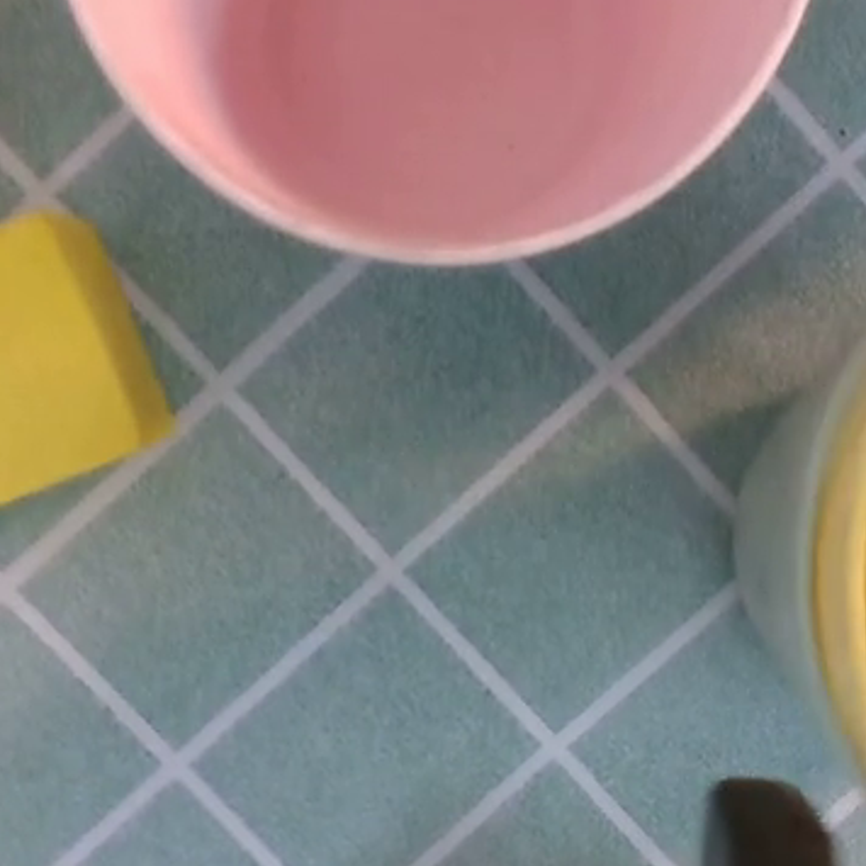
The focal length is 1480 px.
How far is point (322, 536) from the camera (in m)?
0.238
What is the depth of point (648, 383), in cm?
23.7
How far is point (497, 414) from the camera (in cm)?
23.7
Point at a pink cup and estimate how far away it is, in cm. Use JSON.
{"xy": [407, 88], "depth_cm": 23.1}
